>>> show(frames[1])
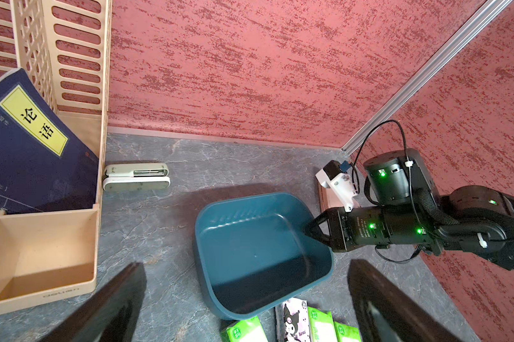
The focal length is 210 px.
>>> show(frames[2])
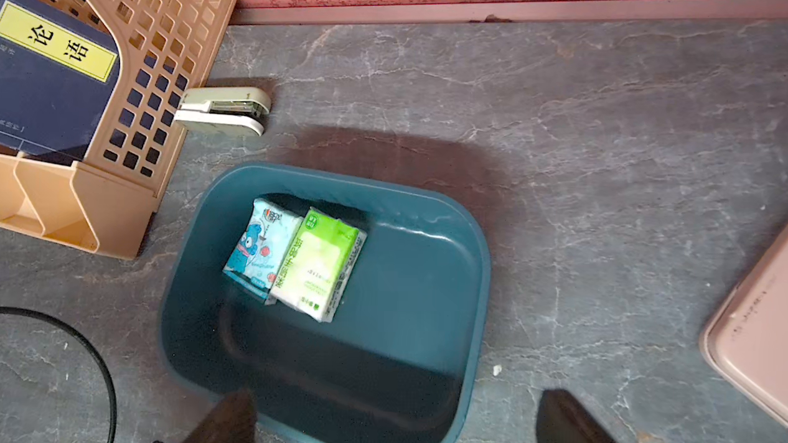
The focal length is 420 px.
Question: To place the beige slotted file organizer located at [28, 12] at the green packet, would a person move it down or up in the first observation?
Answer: down

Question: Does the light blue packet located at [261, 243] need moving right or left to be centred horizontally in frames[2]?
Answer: right

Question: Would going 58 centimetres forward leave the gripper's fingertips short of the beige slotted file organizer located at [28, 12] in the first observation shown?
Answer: Nope

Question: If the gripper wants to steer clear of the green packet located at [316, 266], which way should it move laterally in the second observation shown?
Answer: right

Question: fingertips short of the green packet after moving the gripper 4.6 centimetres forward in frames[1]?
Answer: Yep

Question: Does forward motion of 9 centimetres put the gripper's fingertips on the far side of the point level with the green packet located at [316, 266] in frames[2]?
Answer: Nope

